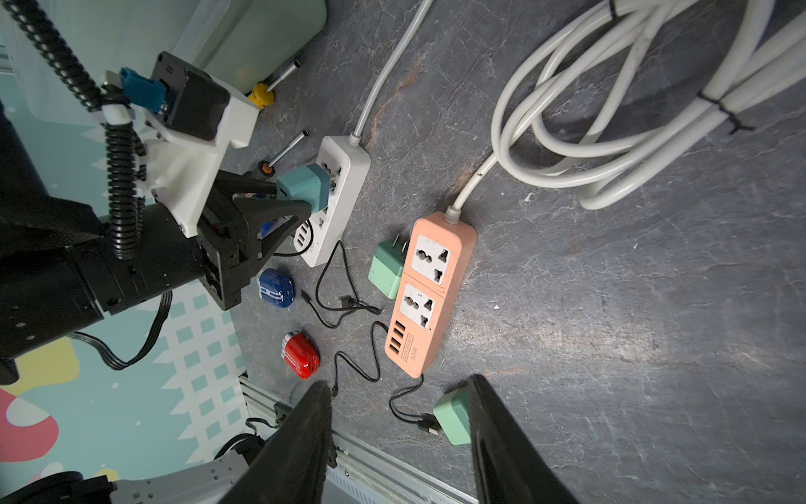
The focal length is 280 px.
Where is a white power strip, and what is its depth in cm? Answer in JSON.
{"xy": [345, 160], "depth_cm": 29.7}
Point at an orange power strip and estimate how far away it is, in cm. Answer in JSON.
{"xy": [440, 244], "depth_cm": 24.2}
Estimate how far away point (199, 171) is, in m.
0.18
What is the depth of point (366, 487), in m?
0.47
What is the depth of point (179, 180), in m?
0.18
